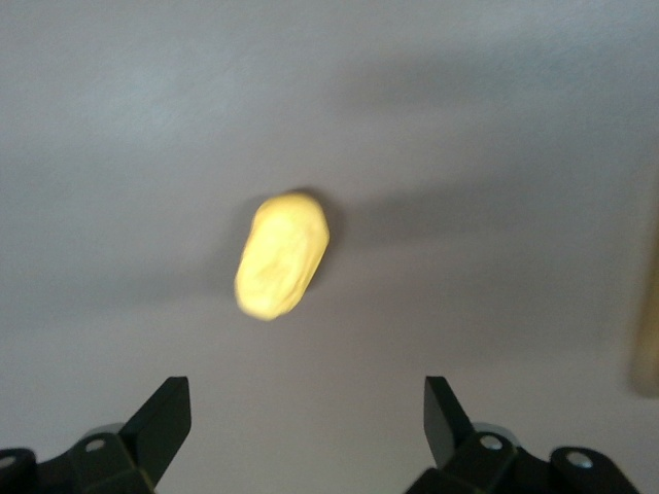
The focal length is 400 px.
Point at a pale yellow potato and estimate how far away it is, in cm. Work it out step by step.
Pixel: (286, 242)
Edge pixels: (261, 318), (303, 194)
Size in the image = √((303 − 261)² + (318 − 194)²) = 131 px
Actual size ≈ 9.7 cm
Depth = focal length × actual size / size in the image = 400 × 9.7 / 131 = 29.6 cm
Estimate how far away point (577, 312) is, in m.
0.344
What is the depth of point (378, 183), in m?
0.305
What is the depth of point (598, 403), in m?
0.380
